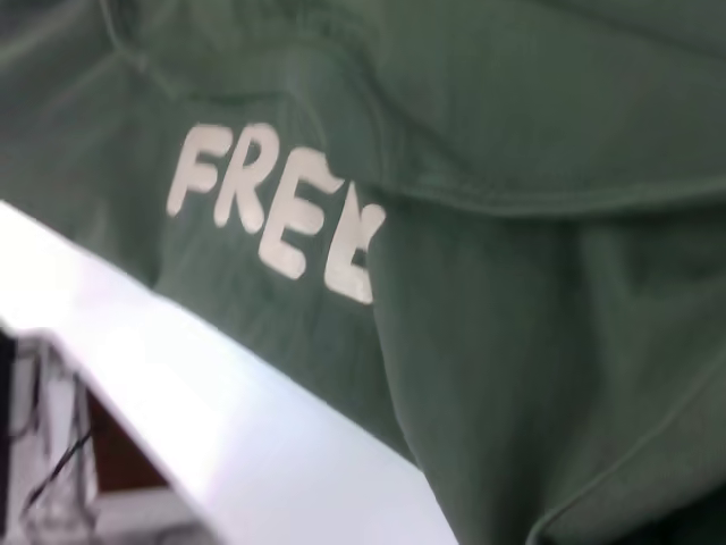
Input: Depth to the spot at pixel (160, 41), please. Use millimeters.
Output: I'd estimate 377 mm.
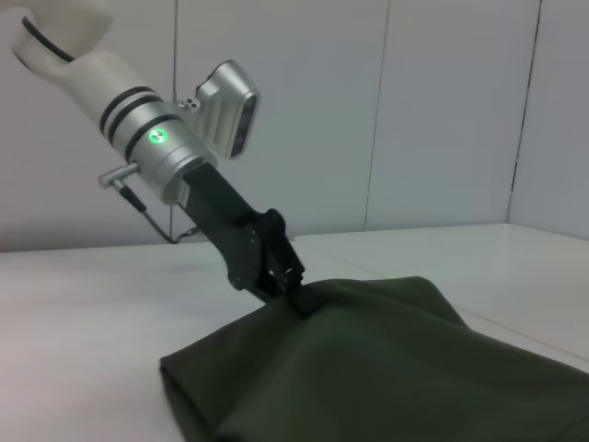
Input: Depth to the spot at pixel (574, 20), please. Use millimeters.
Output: I'd estimate 1161 mm.
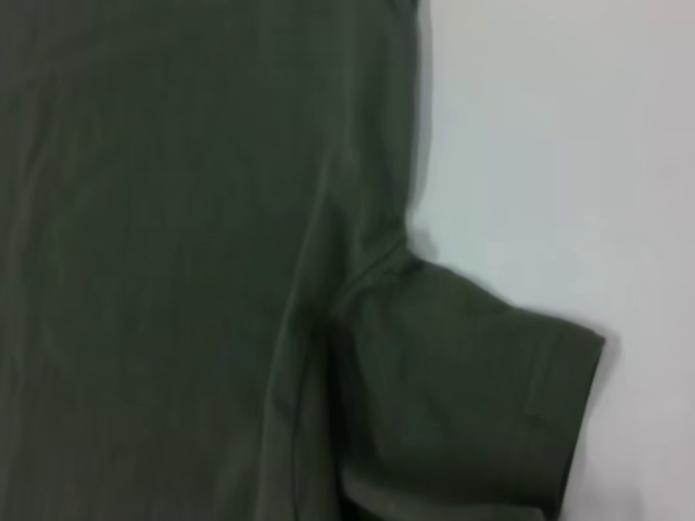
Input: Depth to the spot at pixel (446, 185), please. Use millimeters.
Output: I'd estimate 302 mm.
